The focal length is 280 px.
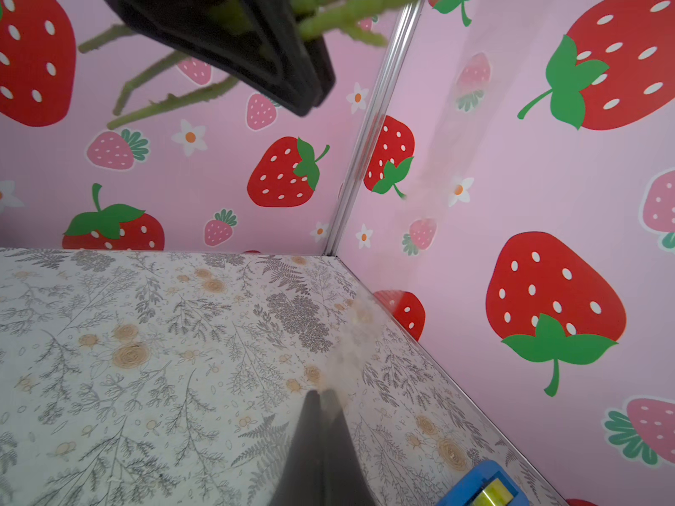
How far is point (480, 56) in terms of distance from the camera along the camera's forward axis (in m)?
0.534

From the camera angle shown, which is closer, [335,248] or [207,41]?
[207,41]

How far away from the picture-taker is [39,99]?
16.01 inches

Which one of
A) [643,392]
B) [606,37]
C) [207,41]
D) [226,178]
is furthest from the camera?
[226,178]

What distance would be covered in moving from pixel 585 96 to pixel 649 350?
324 mm

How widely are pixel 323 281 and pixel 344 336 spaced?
0.172 metres

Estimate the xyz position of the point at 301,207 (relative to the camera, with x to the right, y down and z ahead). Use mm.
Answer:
(-97, -113, 751)

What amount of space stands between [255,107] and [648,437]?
2.488 ft

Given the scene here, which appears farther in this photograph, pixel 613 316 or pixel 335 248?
pixel 335 248

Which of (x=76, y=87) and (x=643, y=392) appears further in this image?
(x=76, y=87)

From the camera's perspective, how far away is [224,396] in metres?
0.344

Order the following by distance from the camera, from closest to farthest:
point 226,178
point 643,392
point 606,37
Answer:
point 643,392 < point 606,37 < point 226,178

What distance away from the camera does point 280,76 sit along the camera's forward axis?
9.4 centimetres

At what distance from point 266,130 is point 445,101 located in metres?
0.378

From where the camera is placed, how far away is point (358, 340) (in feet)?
1.727

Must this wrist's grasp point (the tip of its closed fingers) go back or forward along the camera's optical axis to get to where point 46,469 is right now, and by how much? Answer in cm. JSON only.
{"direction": "forward", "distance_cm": 13.6}

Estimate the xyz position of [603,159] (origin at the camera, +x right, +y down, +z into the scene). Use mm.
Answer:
(360, -119, 402)

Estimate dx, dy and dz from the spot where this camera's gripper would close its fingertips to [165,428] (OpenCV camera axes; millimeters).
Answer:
(-177, 123, 195)

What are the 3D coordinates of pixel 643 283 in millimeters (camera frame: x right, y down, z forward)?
(377, 35, 371)

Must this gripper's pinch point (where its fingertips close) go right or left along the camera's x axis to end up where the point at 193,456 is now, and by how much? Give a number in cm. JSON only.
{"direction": "left", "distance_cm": 14.0}

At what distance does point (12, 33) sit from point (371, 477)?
28.25 inches

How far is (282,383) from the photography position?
0.390 m

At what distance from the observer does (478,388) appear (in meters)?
0.518

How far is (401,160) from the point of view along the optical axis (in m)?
0.674

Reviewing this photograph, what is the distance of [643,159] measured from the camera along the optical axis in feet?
1.224

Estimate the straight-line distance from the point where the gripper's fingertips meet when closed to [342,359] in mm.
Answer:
391

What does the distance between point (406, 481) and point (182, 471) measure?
0.805 feet
